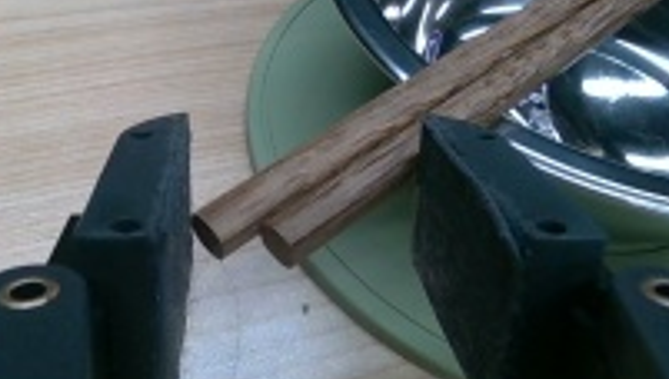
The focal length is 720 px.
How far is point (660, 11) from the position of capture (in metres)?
0.195

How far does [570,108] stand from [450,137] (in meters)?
0.097

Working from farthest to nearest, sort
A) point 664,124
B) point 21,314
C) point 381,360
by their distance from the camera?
point 664,124 > point 381,360 > point 21,314

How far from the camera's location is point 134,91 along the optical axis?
0.615ft

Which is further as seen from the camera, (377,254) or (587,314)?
(377,254)

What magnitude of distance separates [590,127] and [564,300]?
0.112 m

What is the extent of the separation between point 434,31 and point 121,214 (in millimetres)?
128

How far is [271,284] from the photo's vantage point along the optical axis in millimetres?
158

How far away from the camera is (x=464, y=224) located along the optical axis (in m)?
0.087

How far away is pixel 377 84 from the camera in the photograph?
7.59 inches

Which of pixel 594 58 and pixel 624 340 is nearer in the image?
pixel 624 340

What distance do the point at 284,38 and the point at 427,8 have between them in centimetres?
4.1

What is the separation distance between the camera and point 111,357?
0.075 m

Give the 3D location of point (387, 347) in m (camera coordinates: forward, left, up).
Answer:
(0.153, -0.010, -0.032)

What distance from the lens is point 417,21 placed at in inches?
7.12

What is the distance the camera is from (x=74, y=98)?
18.3cm

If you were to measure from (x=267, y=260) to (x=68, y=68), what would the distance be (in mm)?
81

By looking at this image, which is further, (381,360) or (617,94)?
(617,94)

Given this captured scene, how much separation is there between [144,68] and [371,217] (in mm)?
77

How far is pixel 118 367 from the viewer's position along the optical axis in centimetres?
7.6

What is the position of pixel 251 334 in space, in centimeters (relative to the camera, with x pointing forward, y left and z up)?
(15.0, 1.8, -3.0)

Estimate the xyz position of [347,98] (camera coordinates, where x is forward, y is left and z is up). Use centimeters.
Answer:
(18.9, -0.3, 2.4)

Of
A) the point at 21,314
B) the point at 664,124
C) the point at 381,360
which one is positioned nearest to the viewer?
the point at 21,314
